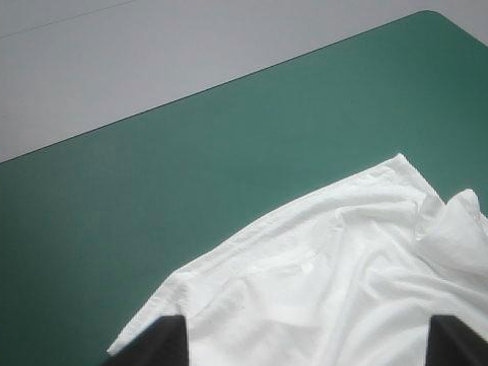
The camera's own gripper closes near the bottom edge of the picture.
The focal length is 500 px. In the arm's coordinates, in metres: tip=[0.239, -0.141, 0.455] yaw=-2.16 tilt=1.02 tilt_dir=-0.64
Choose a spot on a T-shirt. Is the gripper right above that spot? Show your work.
T-shirt: pixel (331, 324)
Where the gripper would land: below the image
Gap right in the image ≈ 0.052 m
Gap up in the image ≈ 0.194 m
Image right, in the arm's axes = (cos(yaw), sin(yaw)) = (cos(-2.16), sin(-2.16)) = (-0.556, -0.831)
Image up, in the arm's axes = (-sin(yaw), cos(yaw)) = (0.831, -0.556)
Move = gap right · image right + gap up · image up = 0.052 · (-0.556, -0.831) + 0.194 · (0.831, -0.556) = (0.132, -0.151) m
Goal = tip + move = (0.239, -0.141) + (0.132, -0.151) = (0.371, -0.292) m
Length of the move = √(0.132² + (-0.151)²) = 0.201 m
Lined up (within 0.02 m)? 0.201 ≥ 0.02, so no
